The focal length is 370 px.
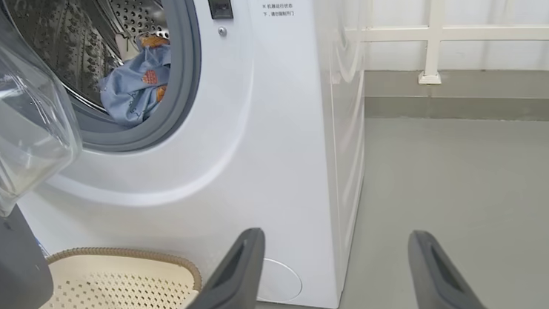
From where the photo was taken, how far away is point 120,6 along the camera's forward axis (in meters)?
0.701

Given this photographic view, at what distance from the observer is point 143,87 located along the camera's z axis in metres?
0.513

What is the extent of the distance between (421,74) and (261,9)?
0.858 m

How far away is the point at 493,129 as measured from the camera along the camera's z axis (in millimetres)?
908

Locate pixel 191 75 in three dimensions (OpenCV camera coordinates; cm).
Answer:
(-8.8, -8.5, 40.9)

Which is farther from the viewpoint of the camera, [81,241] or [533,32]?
[533,32]

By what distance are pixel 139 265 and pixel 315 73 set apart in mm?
395

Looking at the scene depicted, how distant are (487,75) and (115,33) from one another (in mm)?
998

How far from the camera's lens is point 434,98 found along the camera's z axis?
97.5 cm

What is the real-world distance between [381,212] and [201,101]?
463mm

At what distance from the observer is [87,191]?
1.758 ft

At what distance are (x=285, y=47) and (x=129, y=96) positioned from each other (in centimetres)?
25.5

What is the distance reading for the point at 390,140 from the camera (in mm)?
948

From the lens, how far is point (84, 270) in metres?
0.574

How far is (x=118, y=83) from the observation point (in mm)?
506

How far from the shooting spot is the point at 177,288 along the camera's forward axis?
0.556 m

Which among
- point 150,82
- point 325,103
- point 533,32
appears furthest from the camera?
point 533,32

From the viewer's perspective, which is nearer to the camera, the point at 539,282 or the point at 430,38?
the point at 539,282

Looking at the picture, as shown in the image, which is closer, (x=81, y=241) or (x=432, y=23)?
(x=81, y=241)

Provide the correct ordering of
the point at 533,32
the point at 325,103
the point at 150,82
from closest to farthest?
the point at 325,103 < the point at 150,82 < the point at 533,32

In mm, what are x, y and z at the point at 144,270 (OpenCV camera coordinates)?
(-194, 174, 557)

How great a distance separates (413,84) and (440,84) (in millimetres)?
78

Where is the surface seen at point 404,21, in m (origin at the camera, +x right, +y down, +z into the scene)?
(0.372, -0.384, 1.018)
